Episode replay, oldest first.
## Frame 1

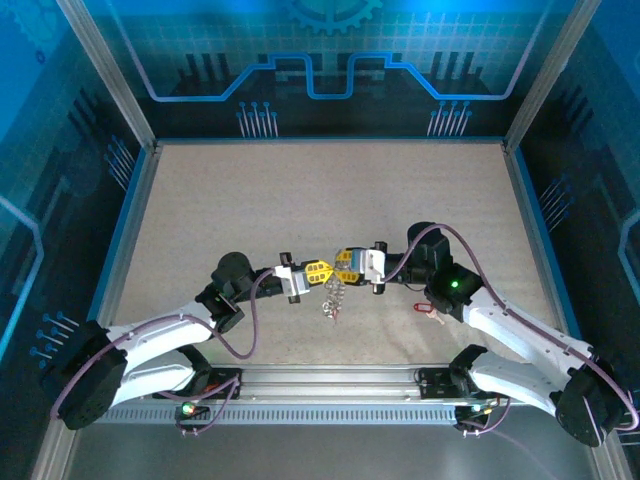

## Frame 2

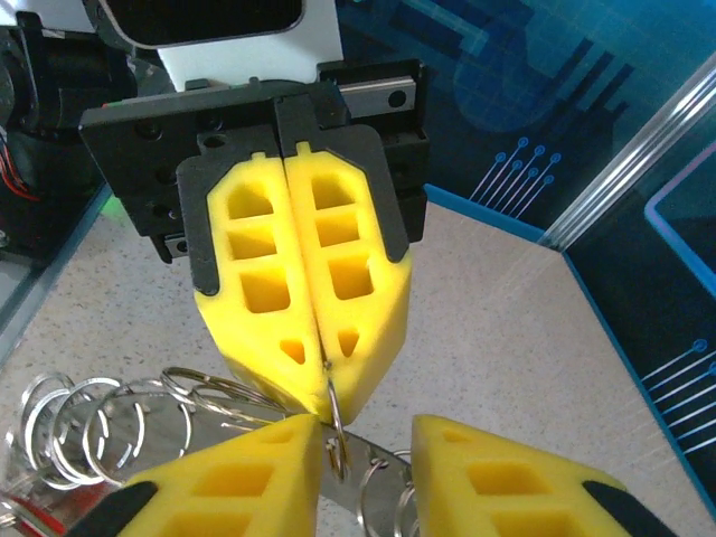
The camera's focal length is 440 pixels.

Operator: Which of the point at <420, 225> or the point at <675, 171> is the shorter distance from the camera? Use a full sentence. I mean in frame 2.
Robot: Of the point at <420, 225> and the point at <675, 171>, the shallower in depth is the point at <420, 225>.
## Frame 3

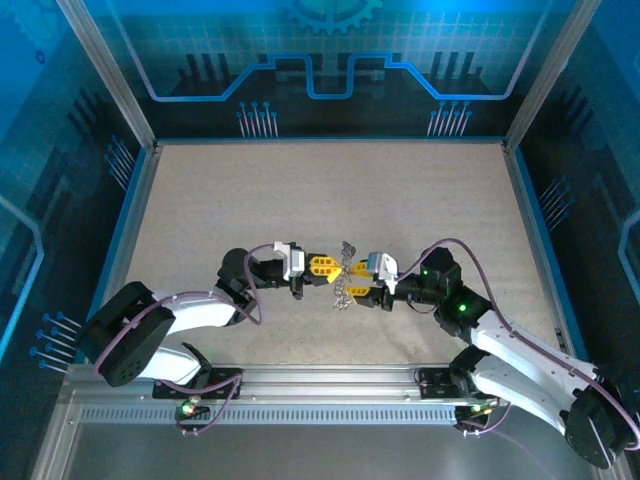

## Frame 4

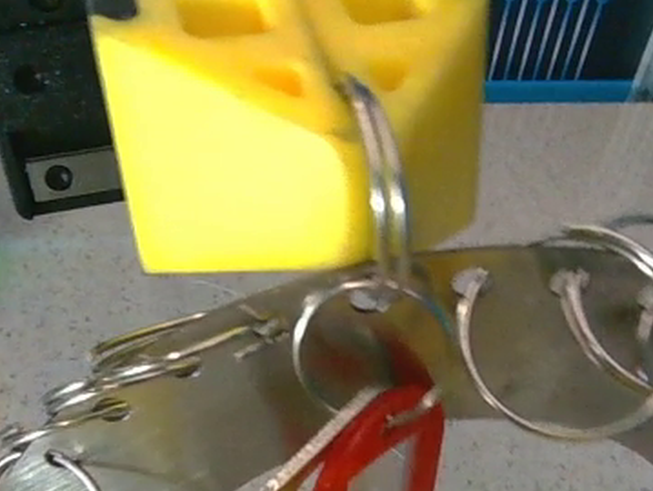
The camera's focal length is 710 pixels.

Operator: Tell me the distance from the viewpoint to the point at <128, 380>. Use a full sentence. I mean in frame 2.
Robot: In camera coordinates, the point at <128, 380> has a depth of 31.2 centimeters.
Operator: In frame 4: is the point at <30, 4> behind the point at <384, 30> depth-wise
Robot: Yes
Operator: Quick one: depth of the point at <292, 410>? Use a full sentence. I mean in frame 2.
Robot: Measured from the camera, the point at <292, 410> is 10.0 centimeters away.
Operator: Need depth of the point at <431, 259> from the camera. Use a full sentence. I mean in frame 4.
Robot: The z-distance from the camera to the point at <431, 259> is 8.6 centimeters.
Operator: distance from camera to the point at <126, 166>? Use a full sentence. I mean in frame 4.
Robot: The camera sees the point at <126, 166> at a depth of 9.0 centimeters.
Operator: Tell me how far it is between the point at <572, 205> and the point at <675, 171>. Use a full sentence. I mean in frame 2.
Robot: A straight line from the point at <572, 205> to the point at <675, 171> would be 17.3 centimeters long.
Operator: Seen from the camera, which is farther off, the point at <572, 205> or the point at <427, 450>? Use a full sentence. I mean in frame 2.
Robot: Looking at the point at <572, 205> and the point at <427, 450>, the one further back is the point at <572, 205>.
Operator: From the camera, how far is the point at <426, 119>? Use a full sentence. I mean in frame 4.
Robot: The point at <426, 119> lies at roughly 8.1 centimeters from the camera.
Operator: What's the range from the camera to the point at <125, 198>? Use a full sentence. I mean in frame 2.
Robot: The scene depth at the point at <125, 198> is 13.1 centimeters.
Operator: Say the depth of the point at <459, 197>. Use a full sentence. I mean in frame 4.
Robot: The scene depth at the point at <459, 197> is 9.3 centimeters.
